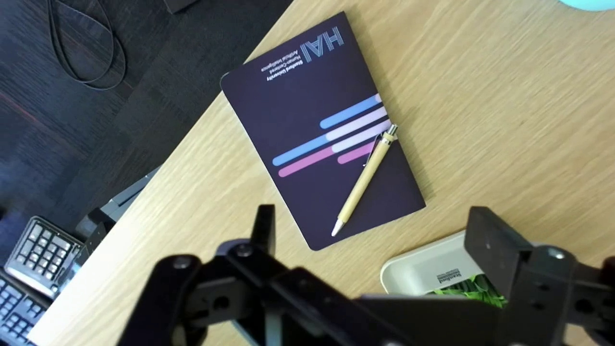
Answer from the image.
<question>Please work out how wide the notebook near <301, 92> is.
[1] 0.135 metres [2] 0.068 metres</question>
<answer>1</answer>
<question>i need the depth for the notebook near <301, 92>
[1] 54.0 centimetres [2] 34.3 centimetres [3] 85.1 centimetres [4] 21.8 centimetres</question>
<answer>2</answer>
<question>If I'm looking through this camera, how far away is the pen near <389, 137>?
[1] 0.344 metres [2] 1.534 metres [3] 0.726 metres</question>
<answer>1</answer>
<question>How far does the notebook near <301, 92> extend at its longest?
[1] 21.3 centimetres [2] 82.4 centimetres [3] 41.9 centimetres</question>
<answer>1</answer>
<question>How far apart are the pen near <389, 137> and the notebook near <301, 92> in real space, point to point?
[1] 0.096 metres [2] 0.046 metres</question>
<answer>1</answer>
